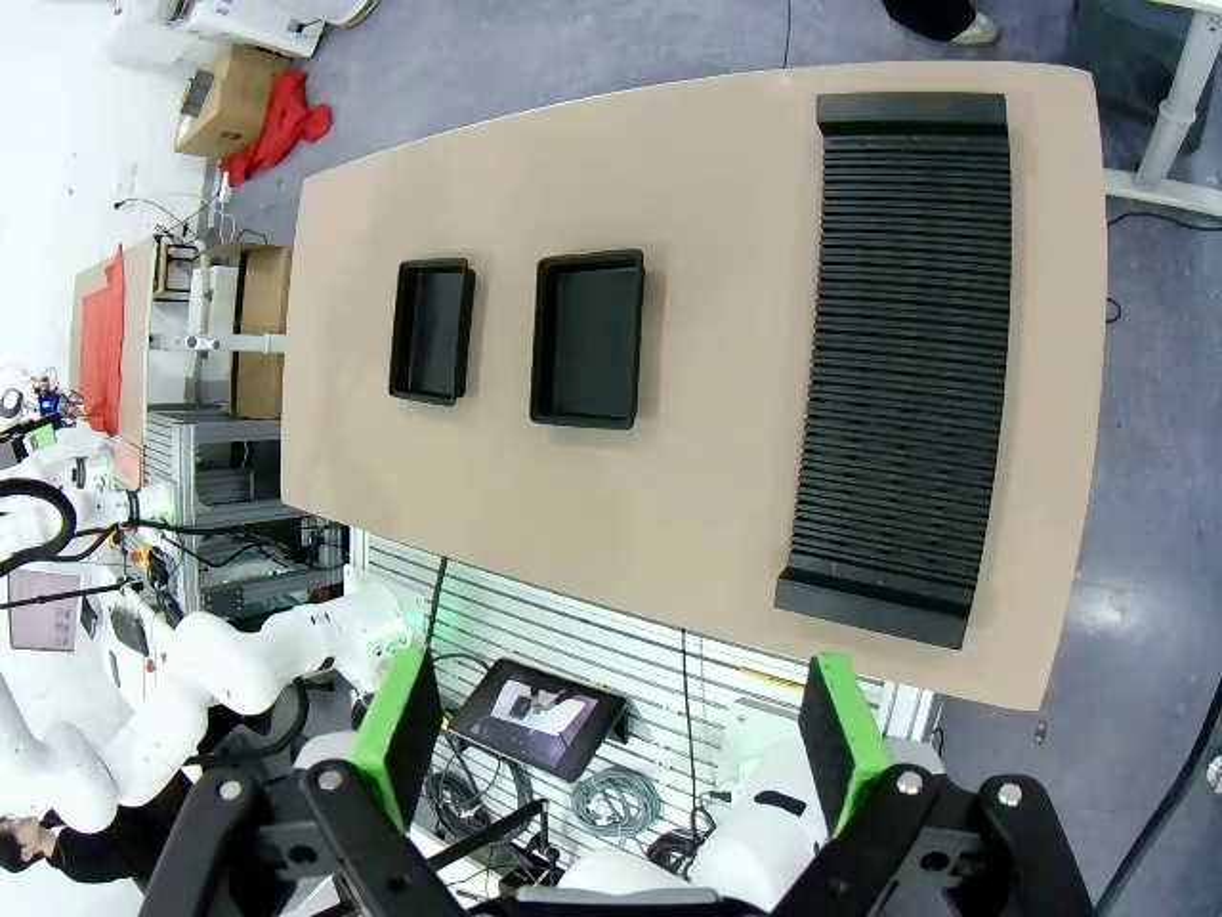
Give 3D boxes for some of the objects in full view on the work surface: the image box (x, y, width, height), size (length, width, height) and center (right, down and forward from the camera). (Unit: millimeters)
- black ribbed rack: [775, 94, 237, 554], [476, 180, 48], [259, -90, 554] mm

